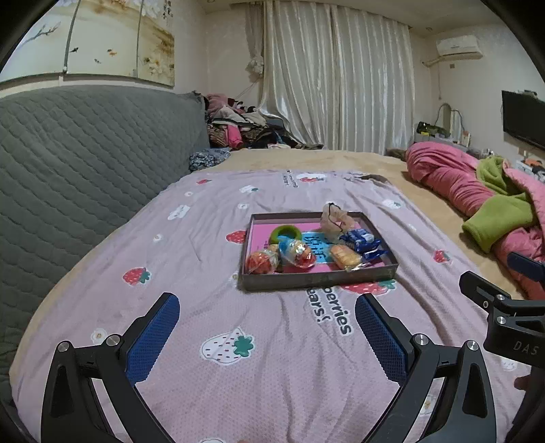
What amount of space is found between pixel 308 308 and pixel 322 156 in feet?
4.145

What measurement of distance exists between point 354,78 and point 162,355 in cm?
309.9

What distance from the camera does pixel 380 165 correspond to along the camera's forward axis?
1.155 metres

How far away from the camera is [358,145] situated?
2.504 m

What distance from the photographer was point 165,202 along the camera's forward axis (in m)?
0.685

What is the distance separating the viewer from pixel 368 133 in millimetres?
2416

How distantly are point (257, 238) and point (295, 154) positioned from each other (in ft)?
3.642

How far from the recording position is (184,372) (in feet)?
0.701

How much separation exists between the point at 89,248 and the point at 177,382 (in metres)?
0.520

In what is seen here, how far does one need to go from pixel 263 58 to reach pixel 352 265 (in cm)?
279.3

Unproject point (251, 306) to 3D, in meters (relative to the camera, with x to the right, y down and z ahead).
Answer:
(-0.028, 0.119, 0.327)

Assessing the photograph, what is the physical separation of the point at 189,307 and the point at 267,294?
0.447ft

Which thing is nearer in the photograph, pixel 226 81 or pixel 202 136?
pixel 202 136

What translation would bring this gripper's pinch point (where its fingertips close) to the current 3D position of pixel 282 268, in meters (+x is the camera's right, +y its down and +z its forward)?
(0.026, 0.033, 0.275)

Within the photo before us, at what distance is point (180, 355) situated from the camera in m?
0.236

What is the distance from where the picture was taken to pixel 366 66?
1.915 meters

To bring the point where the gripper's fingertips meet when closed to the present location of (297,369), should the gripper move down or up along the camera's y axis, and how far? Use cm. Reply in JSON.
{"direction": "down", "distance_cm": 13.7}

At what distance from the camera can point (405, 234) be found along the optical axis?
47.7cm

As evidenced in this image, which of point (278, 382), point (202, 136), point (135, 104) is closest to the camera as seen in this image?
point (278, 382)

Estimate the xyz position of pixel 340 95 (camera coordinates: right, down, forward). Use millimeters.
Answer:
(908, -1768, 2157)

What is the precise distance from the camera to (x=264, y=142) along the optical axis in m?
1.870

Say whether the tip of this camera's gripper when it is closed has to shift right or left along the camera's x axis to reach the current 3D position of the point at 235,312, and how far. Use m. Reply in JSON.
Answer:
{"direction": "left", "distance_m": 0.052}

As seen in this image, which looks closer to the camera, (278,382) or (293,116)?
(278,382)

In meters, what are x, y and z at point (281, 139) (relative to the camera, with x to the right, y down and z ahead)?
(0.131, -0.988, 2.049)

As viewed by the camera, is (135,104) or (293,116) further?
(293,116)

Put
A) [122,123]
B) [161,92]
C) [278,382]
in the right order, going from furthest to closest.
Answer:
[161,92], [122,123], [278,382]

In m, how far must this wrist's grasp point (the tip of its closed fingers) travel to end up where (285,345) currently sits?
0.177
